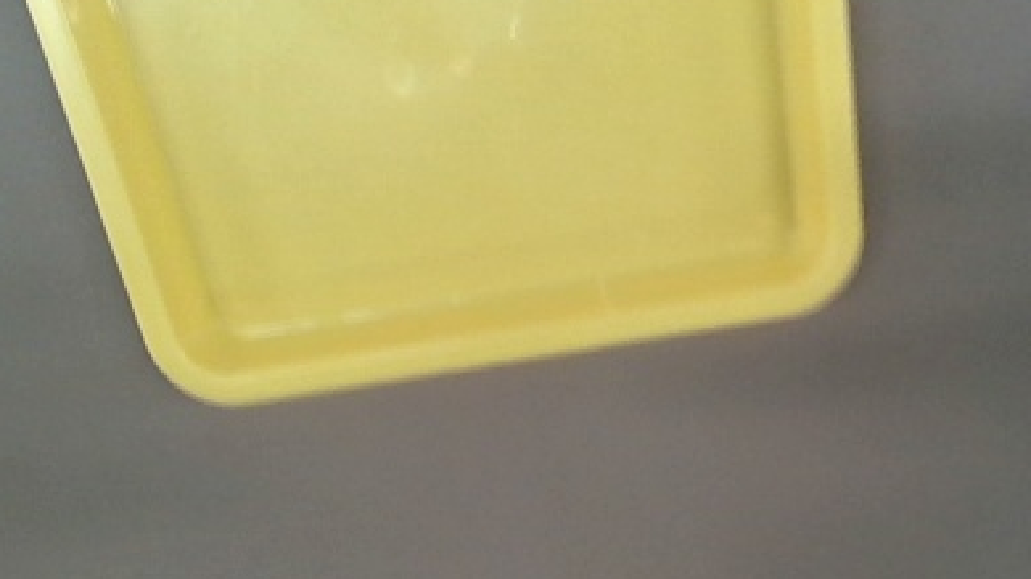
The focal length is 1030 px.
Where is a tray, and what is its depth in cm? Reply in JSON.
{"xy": [445, 51], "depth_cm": 45.4}
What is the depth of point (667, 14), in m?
0.452
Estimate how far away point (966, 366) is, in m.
0.521
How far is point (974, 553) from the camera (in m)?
0.562
